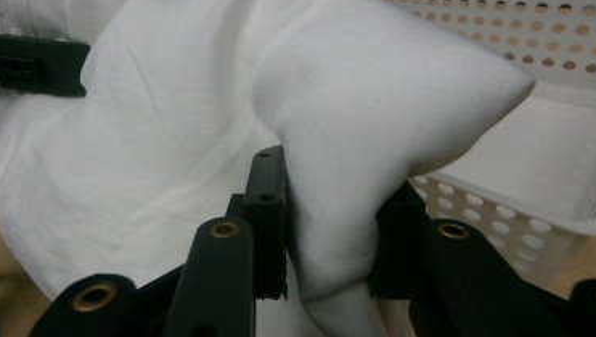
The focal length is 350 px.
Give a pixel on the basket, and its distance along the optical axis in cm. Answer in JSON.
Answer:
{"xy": [555, 56], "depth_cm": 29.7}

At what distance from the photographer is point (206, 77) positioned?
0.361 ft

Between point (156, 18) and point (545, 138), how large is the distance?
0.293 meters

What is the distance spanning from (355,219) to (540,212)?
128 mm

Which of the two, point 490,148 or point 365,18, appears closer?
point 365,18

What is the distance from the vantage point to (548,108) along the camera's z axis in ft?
0.979

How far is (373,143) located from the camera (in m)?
0.079

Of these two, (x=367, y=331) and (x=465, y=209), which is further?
(x=465, y=209)

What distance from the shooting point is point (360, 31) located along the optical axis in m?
0.087

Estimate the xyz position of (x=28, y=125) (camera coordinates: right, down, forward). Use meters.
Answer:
(-0.125, -0.020, 0.155)

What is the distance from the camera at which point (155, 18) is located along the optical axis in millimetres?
124

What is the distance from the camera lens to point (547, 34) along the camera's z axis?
290 mm

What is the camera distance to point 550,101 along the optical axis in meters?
0.302

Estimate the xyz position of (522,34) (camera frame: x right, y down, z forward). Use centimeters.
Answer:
(19.1, -11.4, 30.0)

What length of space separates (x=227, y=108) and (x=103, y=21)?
8.5 cm

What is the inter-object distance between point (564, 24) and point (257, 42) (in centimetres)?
29.3

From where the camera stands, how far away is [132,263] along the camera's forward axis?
0.117 m
